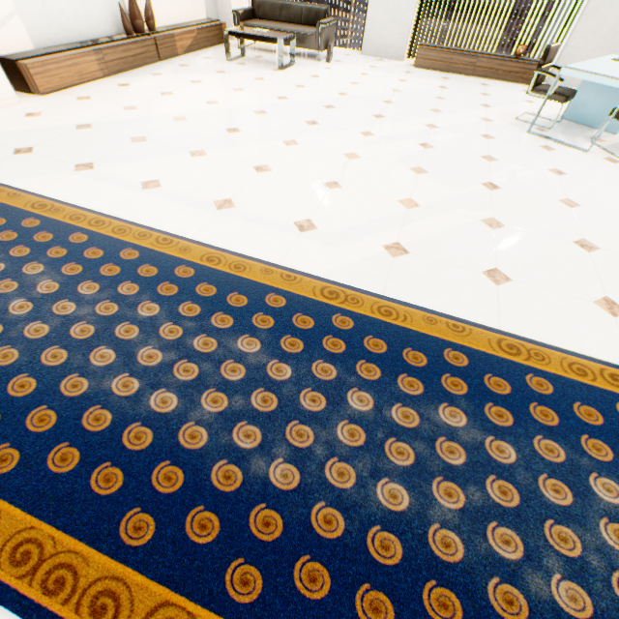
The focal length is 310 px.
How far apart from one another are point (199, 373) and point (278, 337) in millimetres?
461

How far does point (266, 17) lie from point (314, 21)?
1110 mm

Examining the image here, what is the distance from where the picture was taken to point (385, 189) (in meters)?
3.04

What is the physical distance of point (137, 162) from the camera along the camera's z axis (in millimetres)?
3084

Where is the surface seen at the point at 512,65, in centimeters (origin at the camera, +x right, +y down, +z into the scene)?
(399, -481, 610)

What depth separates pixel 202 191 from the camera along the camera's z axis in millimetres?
2789

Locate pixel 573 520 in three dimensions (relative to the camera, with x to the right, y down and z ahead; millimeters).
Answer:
(1081, 867, 1270)

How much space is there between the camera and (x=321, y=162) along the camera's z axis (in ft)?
10.9

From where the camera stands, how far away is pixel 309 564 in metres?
1.13

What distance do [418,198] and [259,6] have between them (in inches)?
272

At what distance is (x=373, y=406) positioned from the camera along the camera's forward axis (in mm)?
1540

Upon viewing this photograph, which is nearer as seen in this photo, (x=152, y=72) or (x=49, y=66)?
(x=49, y=66)

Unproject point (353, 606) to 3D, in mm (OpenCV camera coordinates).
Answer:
(151, 1018, 1060)

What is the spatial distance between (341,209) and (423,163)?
1.44m

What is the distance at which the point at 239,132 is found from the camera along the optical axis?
12.3ft

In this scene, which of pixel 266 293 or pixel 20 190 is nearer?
pixel 266 293

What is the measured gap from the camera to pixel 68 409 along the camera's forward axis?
1.44 m

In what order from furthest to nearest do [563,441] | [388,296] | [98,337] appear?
[388,296], [98,337], [563,441]

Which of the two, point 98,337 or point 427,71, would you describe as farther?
point 427,71

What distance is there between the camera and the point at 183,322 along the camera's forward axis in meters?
1.81

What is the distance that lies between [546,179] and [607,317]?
6.92 ft

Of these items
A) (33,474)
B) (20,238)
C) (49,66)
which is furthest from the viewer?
(49,66)

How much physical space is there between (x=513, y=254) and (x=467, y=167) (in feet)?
5.11
